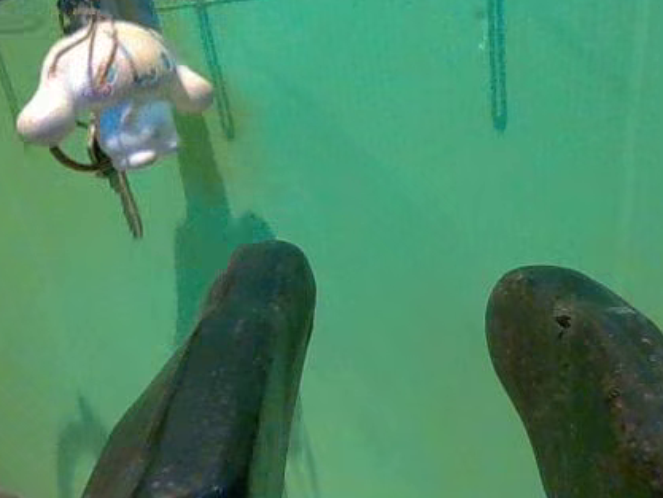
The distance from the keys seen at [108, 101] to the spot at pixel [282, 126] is six centimetres.
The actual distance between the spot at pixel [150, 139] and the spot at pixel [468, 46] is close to nine centimetres.
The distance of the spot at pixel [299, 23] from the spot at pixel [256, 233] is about eight centimetres.
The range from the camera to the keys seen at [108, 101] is sixteen centimetres.
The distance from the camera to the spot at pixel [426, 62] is eighteen centimetres.
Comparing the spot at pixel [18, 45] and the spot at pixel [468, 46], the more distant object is the spot at pixel [18, 45].
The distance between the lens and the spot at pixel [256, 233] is twenty-three centimetres.
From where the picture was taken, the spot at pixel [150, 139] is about seventeen centimetres away.
